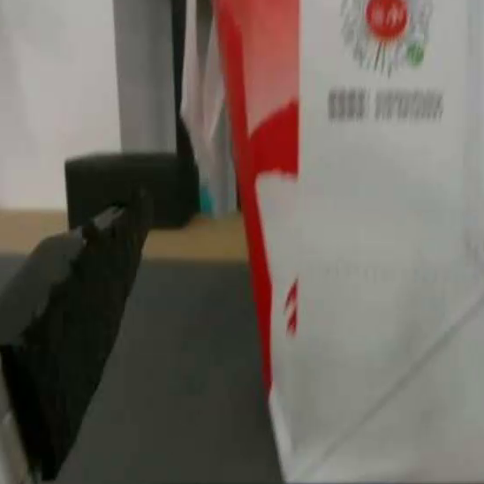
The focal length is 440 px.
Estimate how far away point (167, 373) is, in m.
0.350
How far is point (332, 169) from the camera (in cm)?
22.2
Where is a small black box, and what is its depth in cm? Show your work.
Location: (101, 181)
Opposite edges: (66, 190), (198, 190)
Apparent size = 198 - 66 = 132 px
Physical size: about 22.4 cm
Distance from the camera = focal length * physical size / apparent size = 440 * 22.4 / 132 = 74.7 cm
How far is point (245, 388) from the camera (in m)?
0.331
